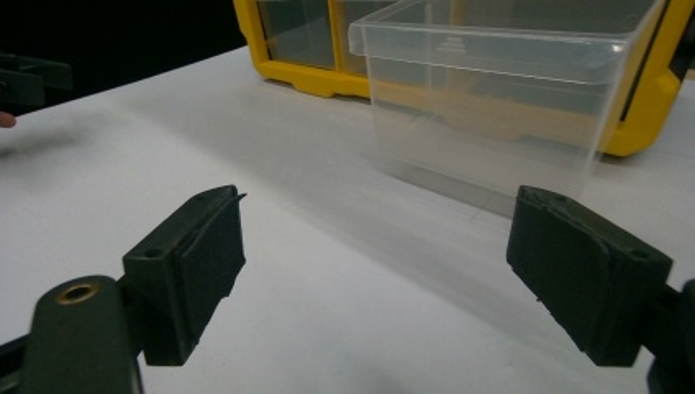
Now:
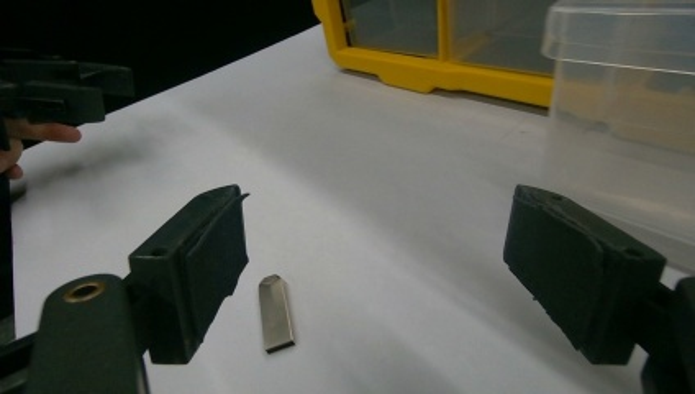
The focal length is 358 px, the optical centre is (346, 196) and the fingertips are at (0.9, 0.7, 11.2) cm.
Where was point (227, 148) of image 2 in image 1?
[158, 138]
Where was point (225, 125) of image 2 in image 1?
[157, 120]
